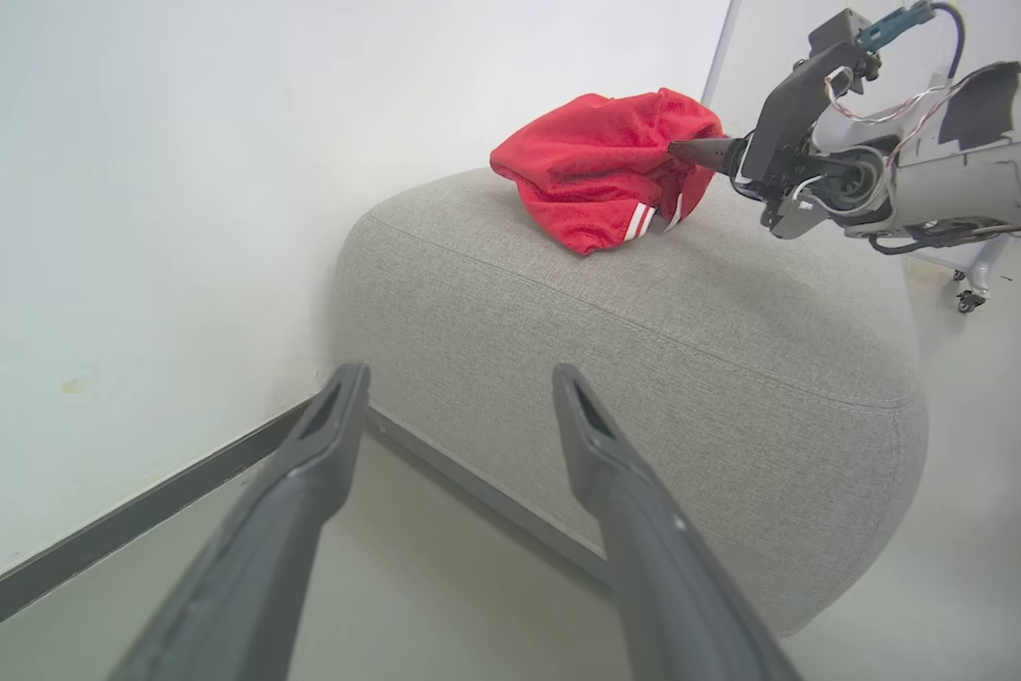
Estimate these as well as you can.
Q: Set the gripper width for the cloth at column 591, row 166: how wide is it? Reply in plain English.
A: The span of the cloth at column 591, row 166 from edge to edge is 18.2 centimetres.
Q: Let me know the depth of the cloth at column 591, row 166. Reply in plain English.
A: The camera depth at the cloth at column 591, row 166 is 40.4 centimetres.
